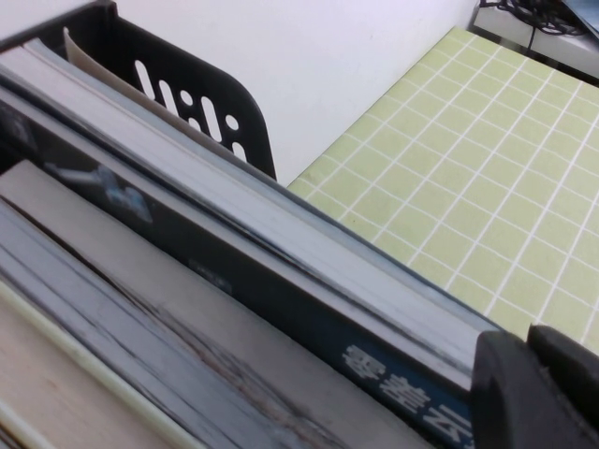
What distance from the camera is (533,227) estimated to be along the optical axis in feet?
1.99

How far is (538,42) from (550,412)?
88.6cm

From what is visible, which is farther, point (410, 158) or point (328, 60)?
point (410, 158)

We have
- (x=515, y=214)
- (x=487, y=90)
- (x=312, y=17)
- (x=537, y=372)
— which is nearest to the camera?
(x=537, y=372)

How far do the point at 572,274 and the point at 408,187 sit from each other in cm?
18.4

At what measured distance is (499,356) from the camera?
0.333 feet

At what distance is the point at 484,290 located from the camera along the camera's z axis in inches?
21.24

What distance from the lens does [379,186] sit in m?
0.62

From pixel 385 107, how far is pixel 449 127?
8.4 centimetres

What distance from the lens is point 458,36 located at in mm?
863

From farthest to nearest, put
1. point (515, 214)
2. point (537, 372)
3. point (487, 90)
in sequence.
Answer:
1. point (487, 90)
2. point (515, 214)
3. point (537, 372)

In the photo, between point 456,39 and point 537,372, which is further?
point 456,39

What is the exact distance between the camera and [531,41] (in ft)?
2.81

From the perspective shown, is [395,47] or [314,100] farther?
[395,47]

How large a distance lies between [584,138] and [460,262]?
1.004 feet

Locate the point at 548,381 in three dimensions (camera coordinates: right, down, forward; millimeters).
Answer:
(40, 24, 93)

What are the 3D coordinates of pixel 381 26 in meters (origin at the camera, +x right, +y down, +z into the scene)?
(0.084, -0.212, 0.594)

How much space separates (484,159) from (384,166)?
12.7 centimetres

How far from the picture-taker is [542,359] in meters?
0.10

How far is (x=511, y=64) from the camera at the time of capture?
2.731 ft

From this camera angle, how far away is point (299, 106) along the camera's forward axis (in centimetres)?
52.1

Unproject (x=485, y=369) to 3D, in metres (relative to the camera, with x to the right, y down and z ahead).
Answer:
(0.035, 0.026, 0.108)
